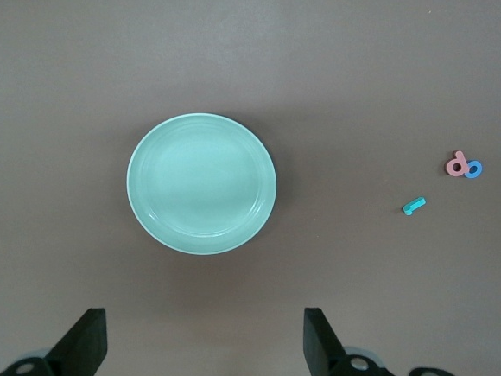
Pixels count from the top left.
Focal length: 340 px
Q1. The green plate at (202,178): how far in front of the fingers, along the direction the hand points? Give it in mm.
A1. 300 mm ahead.

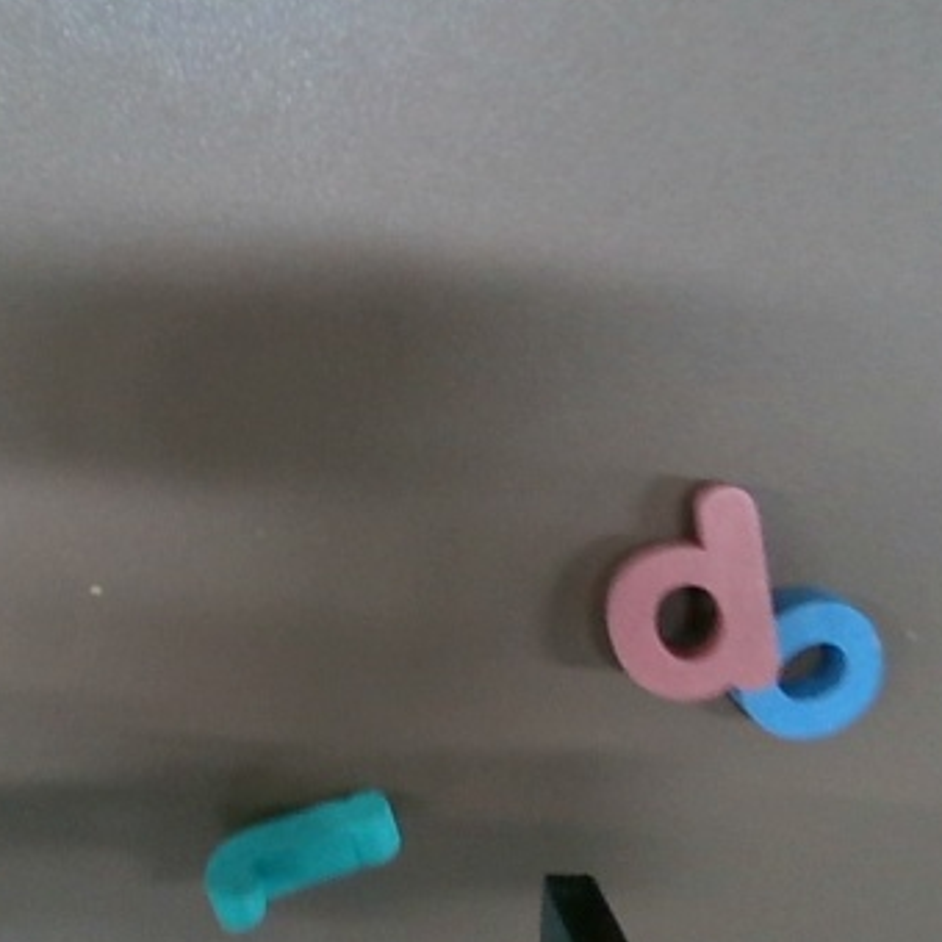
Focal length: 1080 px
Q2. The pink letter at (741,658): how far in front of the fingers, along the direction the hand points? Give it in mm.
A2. 7 mm ahead.

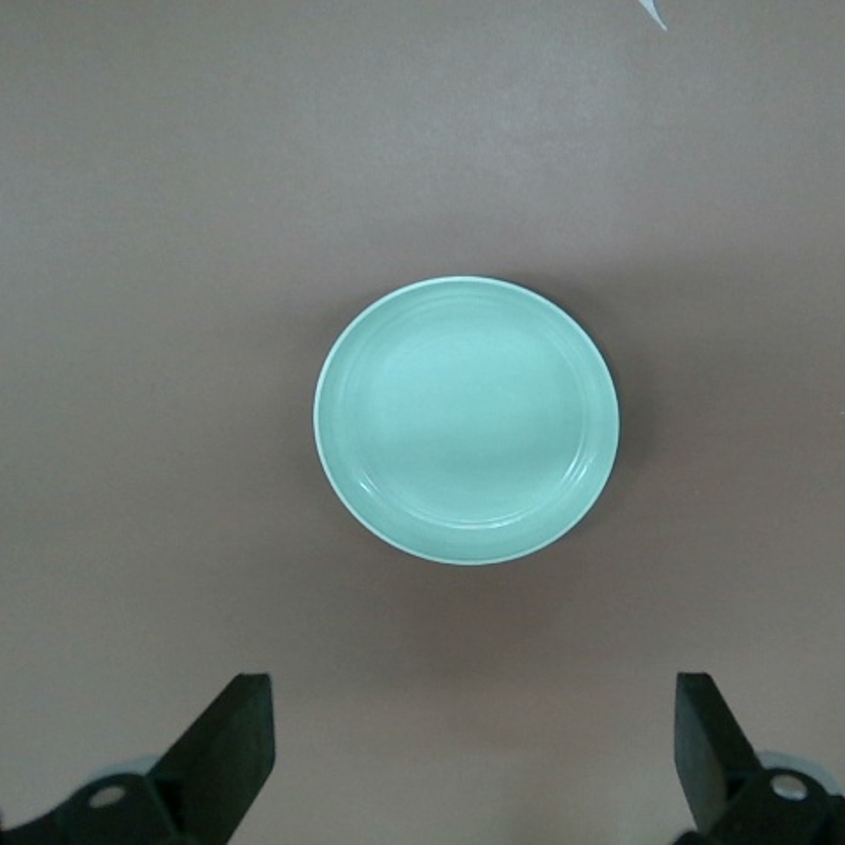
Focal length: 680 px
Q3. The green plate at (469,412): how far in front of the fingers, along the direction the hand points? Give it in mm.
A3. 300 mm ahead.

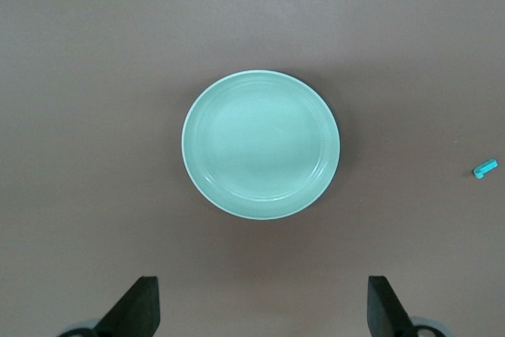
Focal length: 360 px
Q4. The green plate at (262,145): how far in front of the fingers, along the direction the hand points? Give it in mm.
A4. 301 mm ahead.

